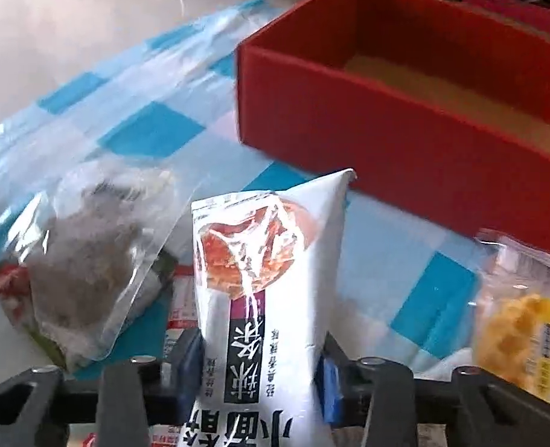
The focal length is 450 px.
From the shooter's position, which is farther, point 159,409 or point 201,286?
point 201,286

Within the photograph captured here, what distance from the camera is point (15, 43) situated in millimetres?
1042

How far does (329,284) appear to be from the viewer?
122mm

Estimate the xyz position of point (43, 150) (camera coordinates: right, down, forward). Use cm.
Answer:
(-16.2, -5.3, 28.5)

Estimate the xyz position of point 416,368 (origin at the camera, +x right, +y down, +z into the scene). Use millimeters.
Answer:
(65, 65, 192)

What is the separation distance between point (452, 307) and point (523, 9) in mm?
781

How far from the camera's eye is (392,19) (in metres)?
0.34

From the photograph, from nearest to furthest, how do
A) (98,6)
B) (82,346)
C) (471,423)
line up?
(471,423) → (82,346) → (98,6)

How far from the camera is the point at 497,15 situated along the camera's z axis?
748 mm

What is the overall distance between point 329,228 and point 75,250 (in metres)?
0.13

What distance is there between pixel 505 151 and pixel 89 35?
1096mm

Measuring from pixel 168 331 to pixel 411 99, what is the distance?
0.508ft

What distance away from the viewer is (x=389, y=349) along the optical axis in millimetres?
198

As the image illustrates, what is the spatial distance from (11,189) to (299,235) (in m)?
0.23

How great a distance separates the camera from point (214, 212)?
5.49 inches

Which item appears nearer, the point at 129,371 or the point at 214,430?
the point at 129,371

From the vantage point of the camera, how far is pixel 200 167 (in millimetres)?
271

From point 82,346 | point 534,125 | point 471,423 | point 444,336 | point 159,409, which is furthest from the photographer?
point 534,125

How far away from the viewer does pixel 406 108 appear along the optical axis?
0.668 ft

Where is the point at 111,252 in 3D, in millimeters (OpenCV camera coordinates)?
(-72, 13, 191)

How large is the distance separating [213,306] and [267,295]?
19mm

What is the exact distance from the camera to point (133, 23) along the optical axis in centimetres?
102.2

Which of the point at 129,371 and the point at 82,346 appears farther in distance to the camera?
the point at 82,346
